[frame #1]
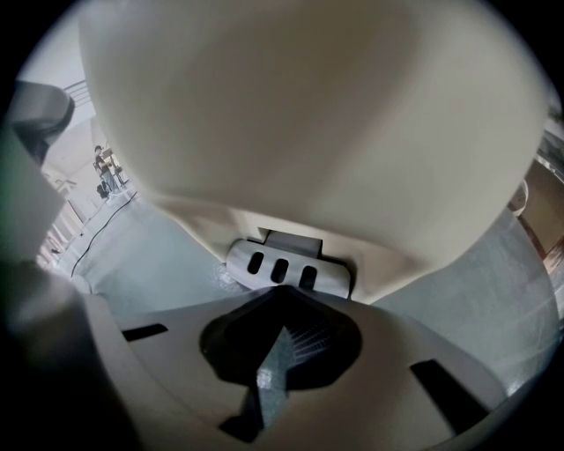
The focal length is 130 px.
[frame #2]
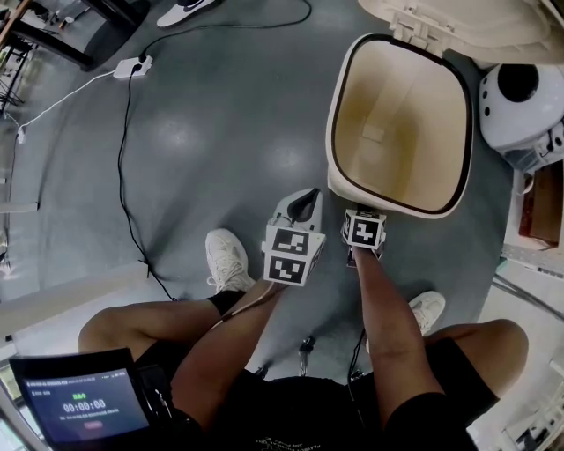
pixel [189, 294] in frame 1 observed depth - 17 centimeters
